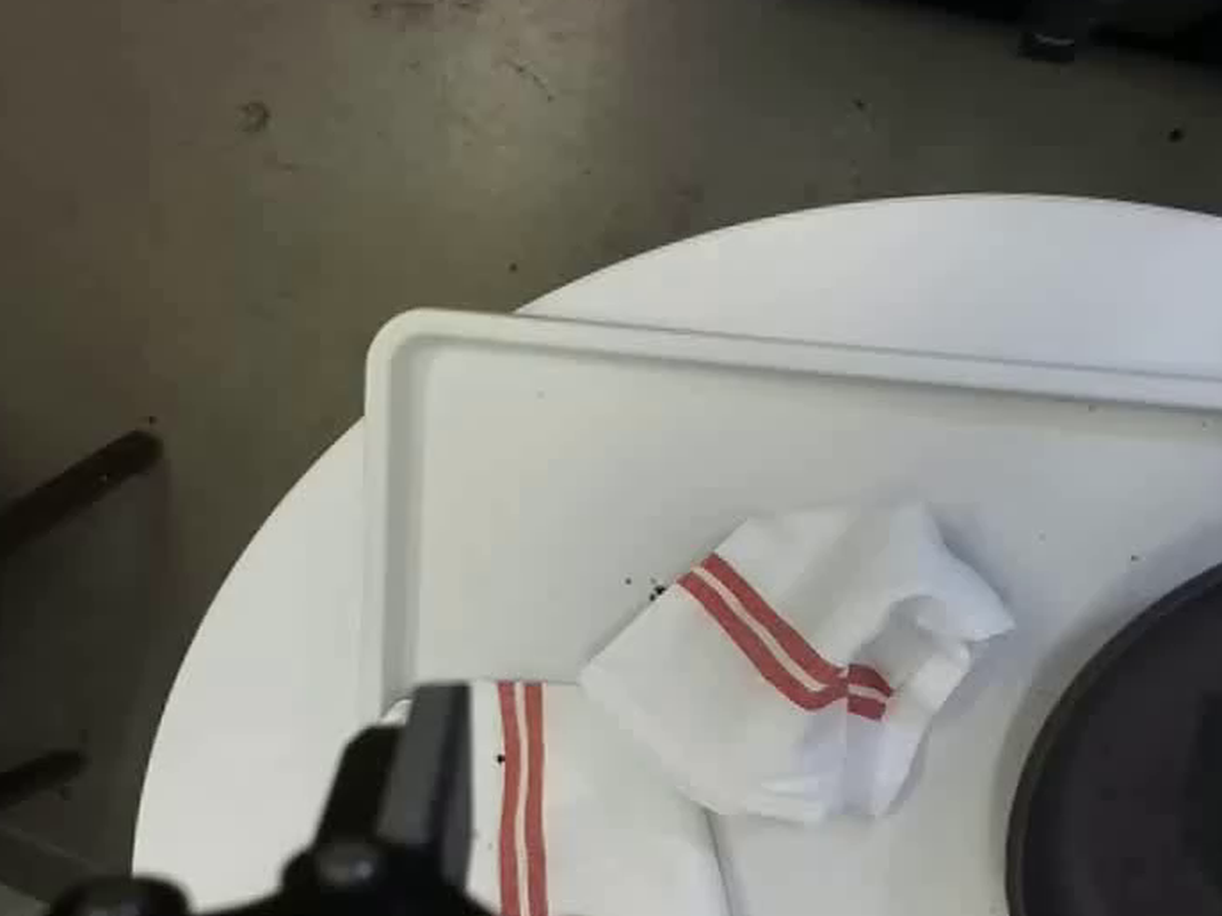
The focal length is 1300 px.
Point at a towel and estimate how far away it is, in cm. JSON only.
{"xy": [778, 678], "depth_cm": 59.8}
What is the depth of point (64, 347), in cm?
162.1
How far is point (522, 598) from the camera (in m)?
0.669
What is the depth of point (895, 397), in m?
0.599
